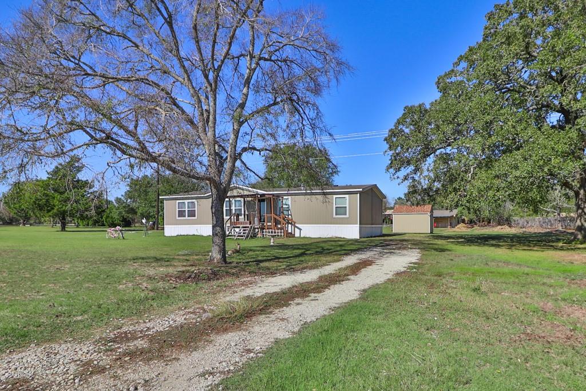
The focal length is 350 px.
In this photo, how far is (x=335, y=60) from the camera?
11.1 meters

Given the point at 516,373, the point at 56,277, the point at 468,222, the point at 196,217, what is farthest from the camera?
the point at 468,222

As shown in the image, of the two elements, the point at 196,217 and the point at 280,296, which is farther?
the point at 196,217

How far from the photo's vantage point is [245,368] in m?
3.23

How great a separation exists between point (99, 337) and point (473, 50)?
21.1m

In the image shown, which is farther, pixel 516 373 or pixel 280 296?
pixel 280 296

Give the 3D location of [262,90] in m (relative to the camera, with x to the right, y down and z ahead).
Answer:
(-0.98, -3.44, 11.44)

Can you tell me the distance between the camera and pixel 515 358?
3.44 metres

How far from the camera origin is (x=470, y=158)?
15422mm

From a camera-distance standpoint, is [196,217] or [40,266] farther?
[196,217]

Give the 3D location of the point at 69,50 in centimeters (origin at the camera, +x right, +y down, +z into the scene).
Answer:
(-564, -367, 884)

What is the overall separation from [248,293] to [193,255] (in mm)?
6908

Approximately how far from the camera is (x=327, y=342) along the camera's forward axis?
3.87 meters

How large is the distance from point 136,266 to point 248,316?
231 inches

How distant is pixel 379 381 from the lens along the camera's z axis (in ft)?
9.68

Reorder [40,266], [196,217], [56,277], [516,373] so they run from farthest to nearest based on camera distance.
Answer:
[196,217] → [40,266] → [56,277] → [516,373]

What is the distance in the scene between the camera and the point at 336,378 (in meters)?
3.03

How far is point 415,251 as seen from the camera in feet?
48.4

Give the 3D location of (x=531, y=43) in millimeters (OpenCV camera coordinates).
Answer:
(10545, -6693, 15453)

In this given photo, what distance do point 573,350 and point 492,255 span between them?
10069mm

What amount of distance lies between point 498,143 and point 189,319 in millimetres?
14968

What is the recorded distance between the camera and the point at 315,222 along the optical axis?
2312 centimetres

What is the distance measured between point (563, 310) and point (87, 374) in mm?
6183
